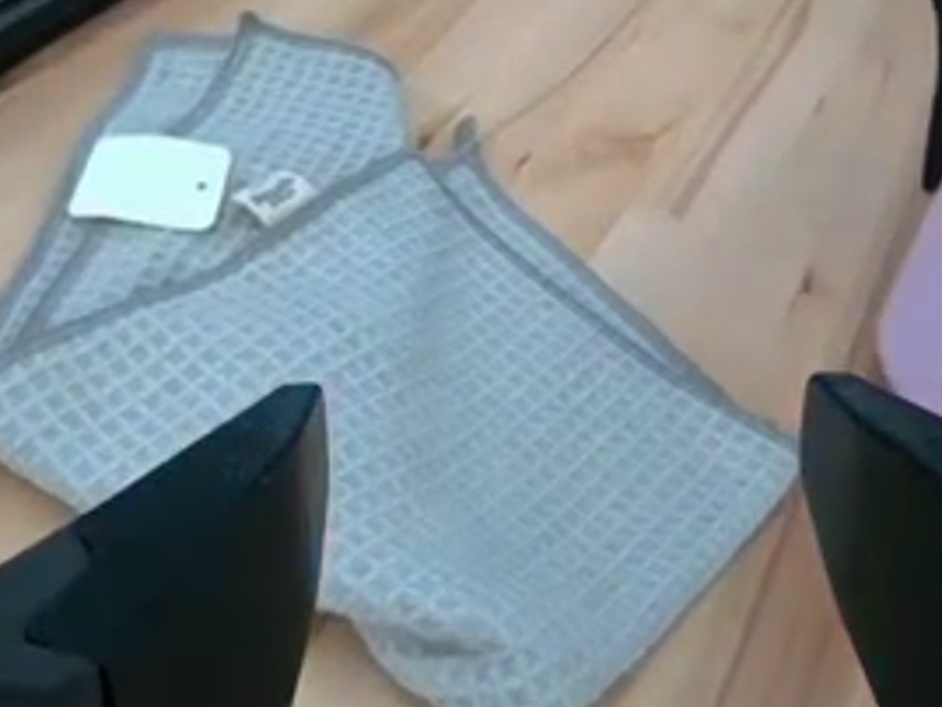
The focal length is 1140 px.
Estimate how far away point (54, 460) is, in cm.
30.3
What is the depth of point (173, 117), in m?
0.41
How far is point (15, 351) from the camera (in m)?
0.32
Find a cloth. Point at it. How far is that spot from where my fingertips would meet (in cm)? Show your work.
Where the fingertips would meet: pixel (560, 431), depth ~ 11.0 cm
Cloth: pixel (558, 481), depth ~ 33.7 cm
Forward = object depth - fingertip depth = 33.7 - 11.0 = 22.7 cm
Right of the fingertips ~ 2.1 cm
Down from the fingertips ~ 5.5 cm
Total distance = sqrt(forward**2 + right**2 + down**2) = sqrt(22.7**2 + 2.1**2 + 5.5**2) = 23.5 cm
